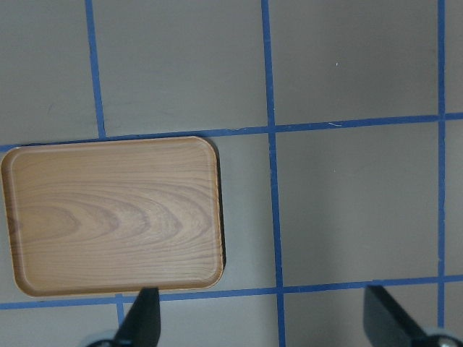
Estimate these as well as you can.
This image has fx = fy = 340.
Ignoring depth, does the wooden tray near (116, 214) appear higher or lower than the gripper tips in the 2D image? higher
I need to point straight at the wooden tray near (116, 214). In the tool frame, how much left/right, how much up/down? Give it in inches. left: 7.4, then down: 1.5
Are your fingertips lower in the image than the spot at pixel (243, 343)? no
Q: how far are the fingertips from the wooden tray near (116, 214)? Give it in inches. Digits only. 15.0
